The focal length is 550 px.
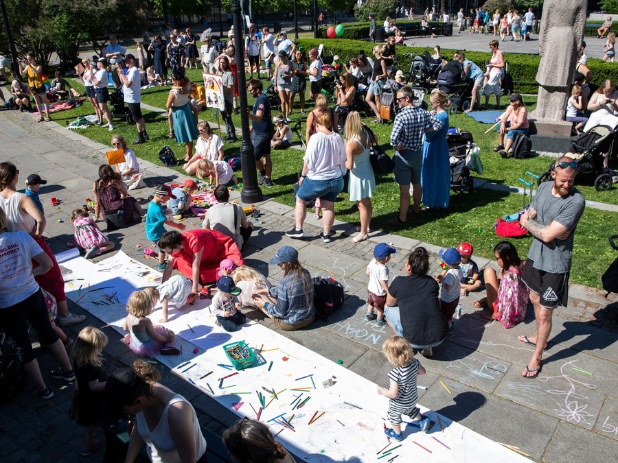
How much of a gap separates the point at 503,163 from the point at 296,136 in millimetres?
5044

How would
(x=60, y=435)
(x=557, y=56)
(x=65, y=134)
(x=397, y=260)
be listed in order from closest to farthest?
(x=60, y=435) → (x=397, y=260) → (x=557, y=56) → (x=65, y=134)

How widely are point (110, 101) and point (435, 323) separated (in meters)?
15.5

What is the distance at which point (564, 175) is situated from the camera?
451cm

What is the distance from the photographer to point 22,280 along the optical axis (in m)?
4.85

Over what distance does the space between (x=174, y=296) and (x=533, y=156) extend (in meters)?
8.22

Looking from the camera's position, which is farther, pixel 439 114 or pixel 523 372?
pixel 439 114

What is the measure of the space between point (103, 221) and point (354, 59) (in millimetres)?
9909

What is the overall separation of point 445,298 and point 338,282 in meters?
1.52

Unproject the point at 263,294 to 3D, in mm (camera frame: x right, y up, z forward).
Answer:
(-516, -718, 6267)

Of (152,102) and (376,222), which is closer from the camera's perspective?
(376,222)

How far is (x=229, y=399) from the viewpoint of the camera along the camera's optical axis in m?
5.10

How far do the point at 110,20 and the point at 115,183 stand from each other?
21665 millimetres

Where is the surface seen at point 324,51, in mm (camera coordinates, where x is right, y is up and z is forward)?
(682, 7830, 23898)

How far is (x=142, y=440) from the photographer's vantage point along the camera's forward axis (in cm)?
369

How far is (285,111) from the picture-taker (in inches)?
601

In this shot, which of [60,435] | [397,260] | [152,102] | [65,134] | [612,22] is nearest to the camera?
[60,435]

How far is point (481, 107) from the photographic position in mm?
15614

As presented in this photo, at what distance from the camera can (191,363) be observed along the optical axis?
564 centimetres

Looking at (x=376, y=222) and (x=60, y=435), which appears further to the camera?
(x=376, y=222)

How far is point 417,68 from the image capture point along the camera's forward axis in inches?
728

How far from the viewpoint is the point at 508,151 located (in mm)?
11276

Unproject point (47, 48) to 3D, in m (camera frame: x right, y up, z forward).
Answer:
(-11.99, 8.41, 25.68)
